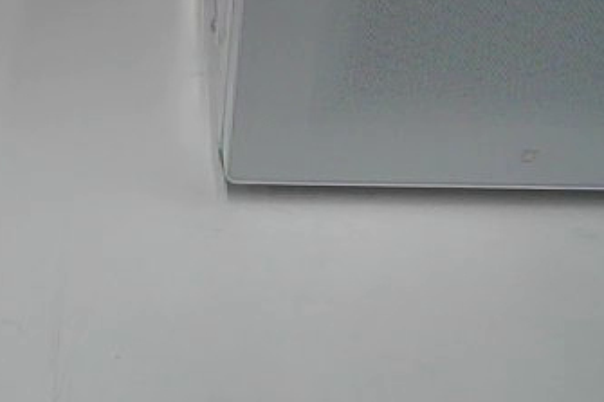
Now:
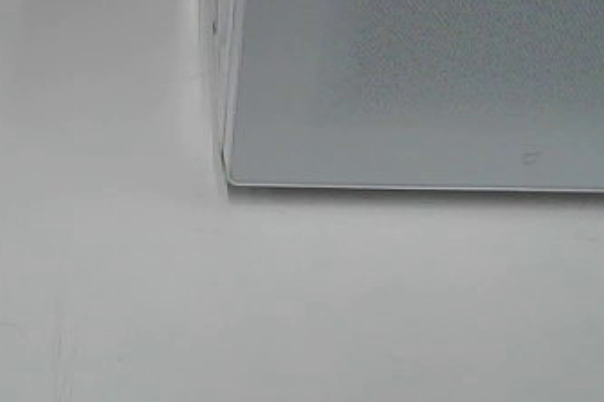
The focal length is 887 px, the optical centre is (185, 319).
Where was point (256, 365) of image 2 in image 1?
[255, 364]
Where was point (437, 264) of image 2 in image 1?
[435, 262]
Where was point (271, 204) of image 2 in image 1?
[269, 203]
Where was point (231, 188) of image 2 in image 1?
[230, 186]
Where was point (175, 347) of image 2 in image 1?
[174, 346]
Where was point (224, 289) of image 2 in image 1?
[222, 288]
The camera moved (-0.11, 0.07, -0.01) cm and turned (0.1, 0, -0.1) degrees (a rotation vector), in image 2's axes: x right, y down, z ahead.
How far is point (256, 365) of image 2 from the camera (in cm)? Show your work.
Same point in image 1: (255, 364)
Lens distortion: small
Corrected for the turn = (255, 364) rotated by (-0.1, 0, 0.1) degrees = (255, 366)
Parallax in x = 255 - 256 = -1 px, too small to triangulate
Depth: about 46.1 cm
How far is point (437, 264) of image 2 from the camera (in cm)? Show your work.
Same point in image 1: (435, 262)
Lens distortion: small
Corrected for the turn = (435, 262) rotated by (-0.1, 0, 0.1) degrees = (435, 264)
Parallax in x = 435 - 437 = -2 px, too small to triangulate
Depth: about 51.1 cm
